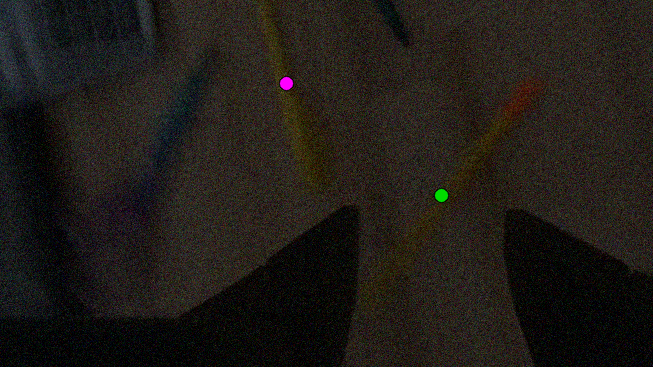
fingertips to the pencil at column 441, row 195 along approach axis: 14.9 cm
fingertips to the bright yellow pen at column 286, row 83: 20.2 cm
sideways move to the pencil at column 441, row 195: 1.5 cm right
